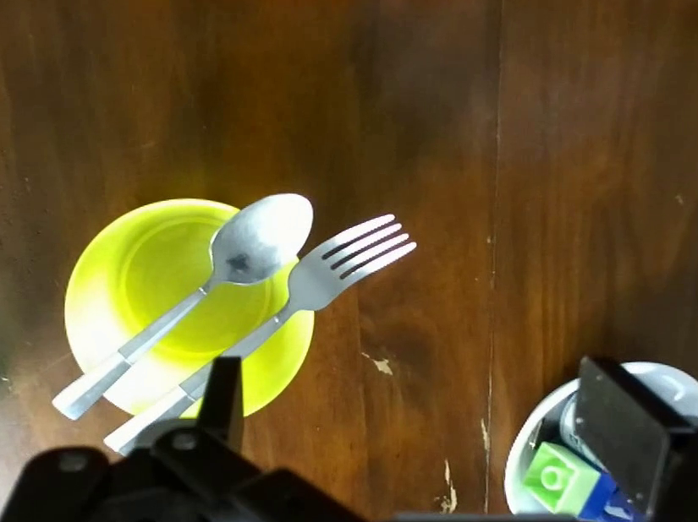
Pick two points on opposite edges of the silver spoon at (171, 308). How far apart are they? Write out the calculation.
Physical size ≈ 15.9 cm
Edges: (52, 402), (308, 202)
Apparent size = √((308 - 52)² + (402 - 202)²) = 325 px
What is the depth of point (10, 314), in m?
0.34
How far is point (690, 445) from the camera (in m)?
0.11
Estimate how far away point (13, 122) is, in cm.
30.8
